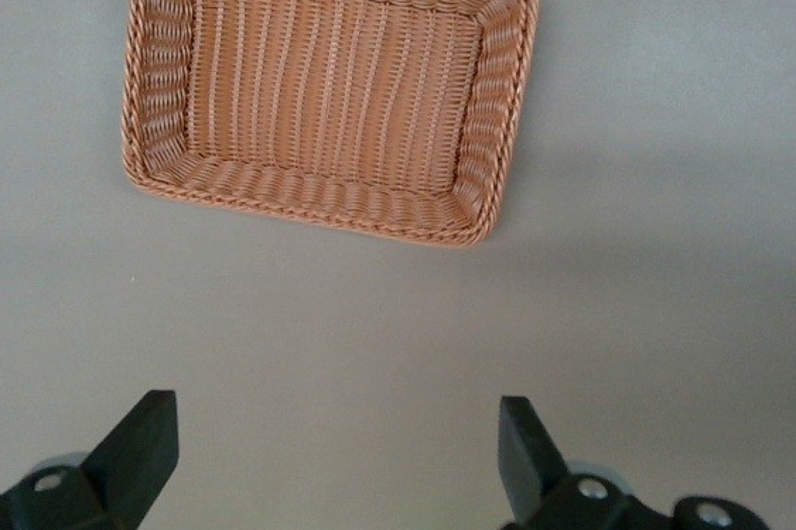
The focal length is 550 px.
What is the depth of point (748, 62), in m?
0.51
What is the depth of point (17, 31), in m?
0.53
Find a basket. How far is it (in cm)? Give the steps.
Pixel: (327, 78)
Endpoints: (128, 44), (519, 112)
Apparent span = sqrt((519 - 128)^2 + (112 - 44)^2) = 397 px
Physical span ≈ 34.1 cm
Distance from the camera = focal length * physical span / apparent span = 550 * 34.1 / 397 = 47.2 cm
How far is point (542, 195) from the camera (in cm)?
54.0
